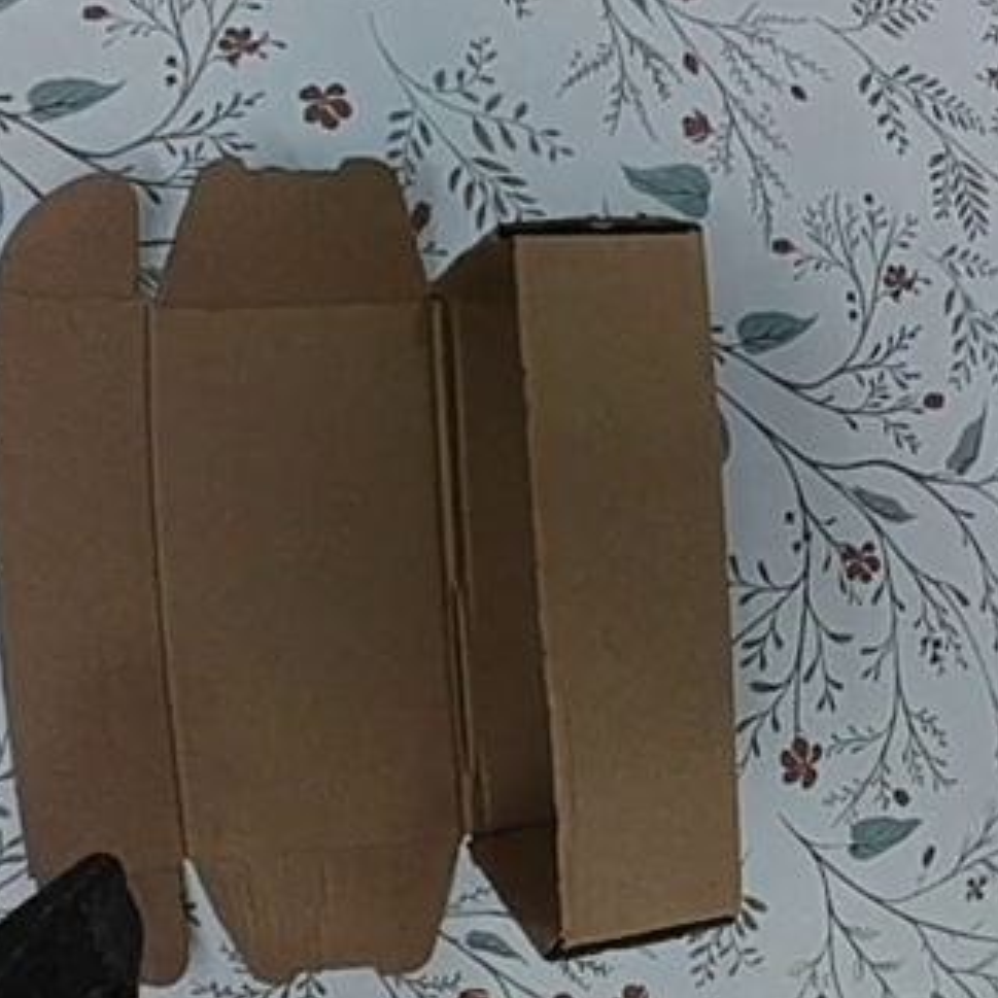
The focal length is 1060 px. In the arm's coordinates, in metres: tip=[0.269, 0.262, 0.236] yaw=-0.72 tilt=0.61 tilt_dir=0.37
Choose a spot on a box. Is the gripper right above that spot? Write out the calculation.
Box: pixel (363, 597)
Going straight down, the gripper lands at: (353, 630)
Offset right in the picture ~ 0.003 m
Offset up in the picture ~ 0.010 m
Picture right, in the arm's axes = (cos(yaw), sin(yaw)) = (cos(-0.72), sin(-0.72)) = (0.752, -0.659)
Picture up, in the arm's axes = (-sin(yaw), cos(yaw)) = (0.659, 0.752)
Move = offset right * picture right + offset up * picture up = 0.003 * (0.752, -0.659) + 0.010 * (0.659, 0.752) = (0.009, 0.006) m
New position = tip + move = (0.269, 0.262) + (0.009, 0.006) = (0.278, 0.268) m
Distance to move = sqrt(0.009**2 + 0.006**2) = 0.011 m
Lined up (within 0.02 m)? 0.011 < 0.02, so yes
